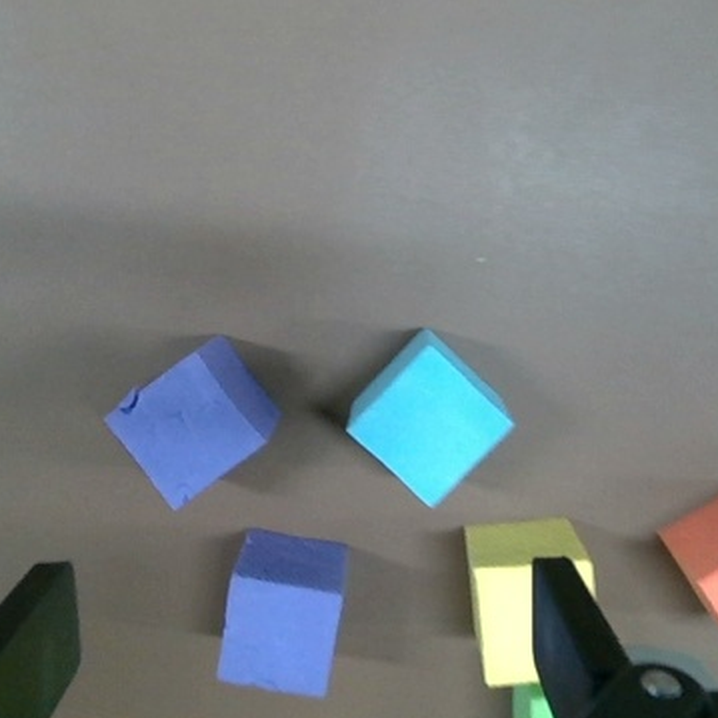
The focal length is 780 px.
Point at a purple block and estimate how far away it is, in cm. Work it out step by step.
Location: (189, 425)
Opposite edges: (138, 462), (253, 377)
Span in pixels = √((253 − 138)² + (462 − 377)²) = 143 px
True span ≈ 7.5 cm
Depth = focal length × true span ÷ span in pixels = 780 × 7.5 ÷ 143 = 40.9 cm
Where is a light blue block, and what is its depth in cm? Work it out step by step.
Location: (429, 419)
Opposite edges: (383, 463), (474, 372)
Span in pixels = √((474 − 383)² + (463 − 372)²) = 129 px
True span ≈ 6.3 cm
Depth = focal length × true span ÷ span in pixels = 780 × 6.3 ÷ 129 = 38.1 cm
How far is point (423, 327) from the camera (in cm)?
43.8
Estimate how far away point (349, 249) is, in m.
0.435
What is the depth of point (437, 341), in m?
0.408
